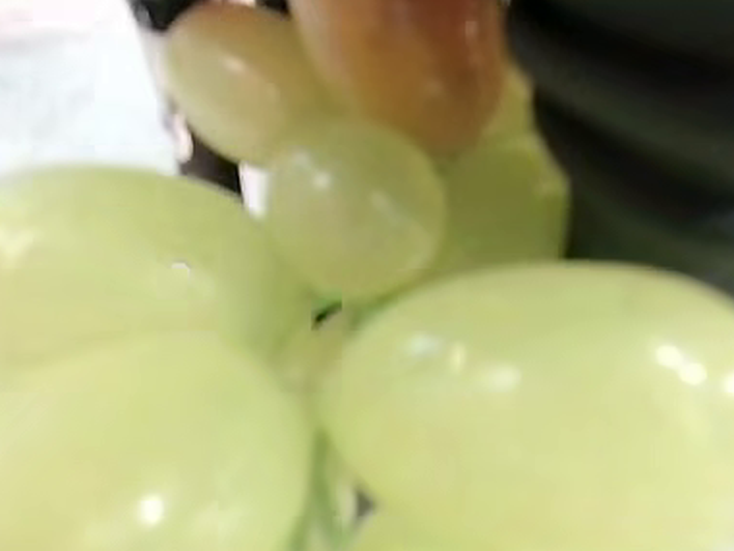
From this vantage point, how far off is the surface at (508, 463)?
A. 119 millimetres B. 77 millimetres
B
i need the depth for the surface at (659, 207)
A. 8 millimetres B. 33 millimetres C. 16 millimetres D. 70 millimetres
D
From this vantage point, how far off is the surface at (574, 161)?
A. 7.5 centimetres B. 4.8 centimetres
A
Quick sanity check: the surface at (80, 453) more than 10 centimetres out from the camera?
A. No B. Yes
A
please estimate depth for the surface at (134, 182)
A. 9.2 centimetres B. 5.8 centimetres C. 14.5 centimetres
A
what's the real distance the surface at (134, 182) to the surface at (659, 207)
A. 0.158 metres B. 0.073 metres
B
